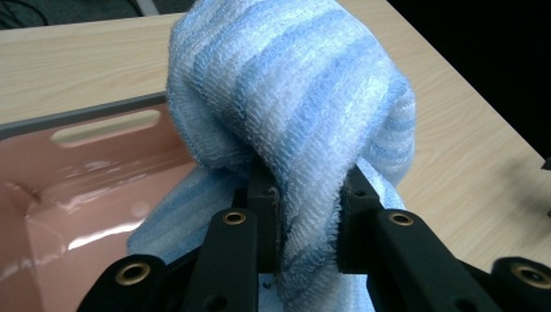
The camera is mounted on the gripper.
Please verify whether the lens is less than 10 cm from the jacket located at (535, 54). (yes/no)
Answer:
I can't tell, because I don't see any jacket.
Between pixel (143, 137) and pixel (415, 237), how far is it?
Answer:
26.3 cm
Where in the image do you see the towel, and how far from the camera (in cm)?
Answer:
(299, 111), 8.4 cm
